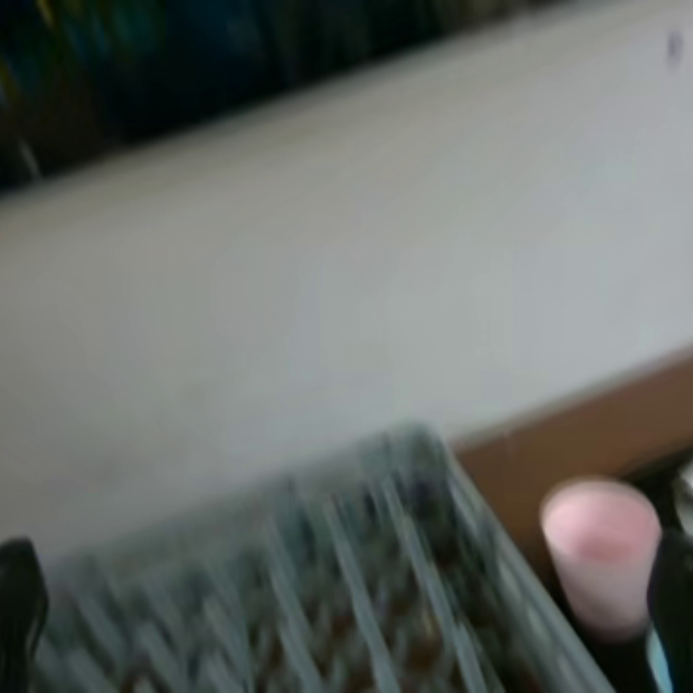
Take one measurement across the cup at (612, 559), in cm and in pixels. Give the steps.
Actual size ≈ 11.5 cm
Endpoints: (584, 480), (639, 635)
Apparent size = √((639 − 584)² + (635 − 480)²) = 164 px
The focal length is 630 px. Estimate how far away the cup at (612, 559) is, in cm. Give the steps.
Distance = focal length × actual size / apparent size = 630 × 11.5 / 164 = 44.2 cm
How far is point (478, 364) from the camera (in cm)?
66.3
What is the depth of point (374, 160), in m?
0.557
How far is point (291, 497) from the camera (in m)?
0.576
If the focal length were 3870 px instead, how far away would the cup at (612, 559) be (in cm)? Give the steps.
Distance = focal length × actual size / apparent size = 3870 × 11.5 / 164 = 271.4 cm
